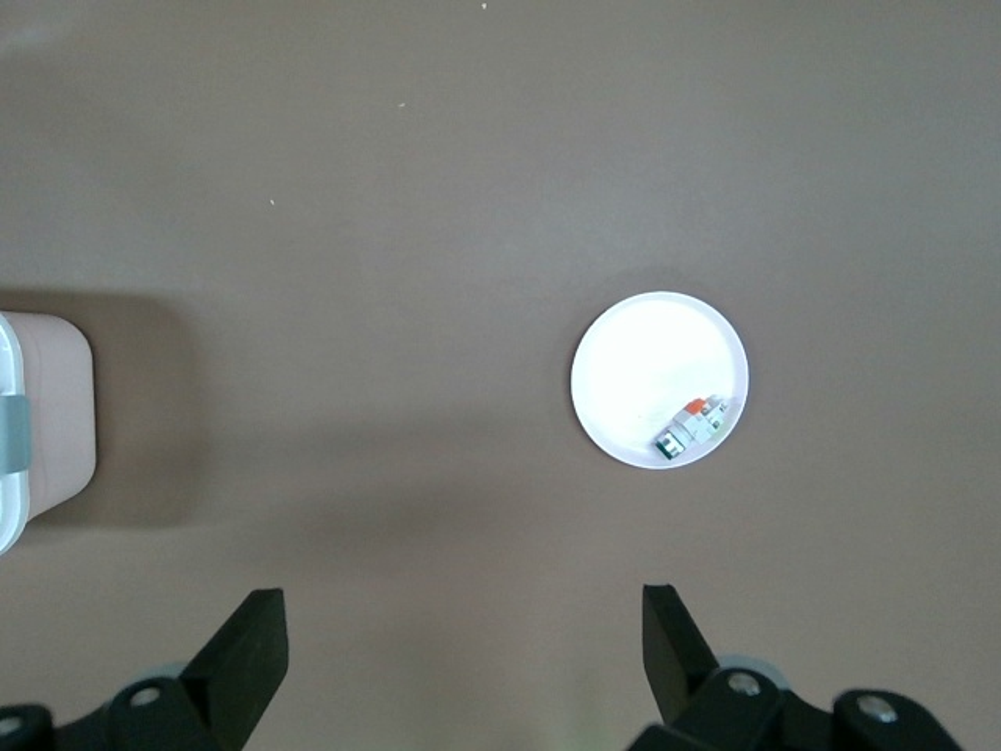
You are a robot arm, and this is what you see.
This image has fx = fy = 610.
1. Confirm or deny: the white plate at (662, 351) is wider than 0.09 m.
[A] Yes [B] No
A
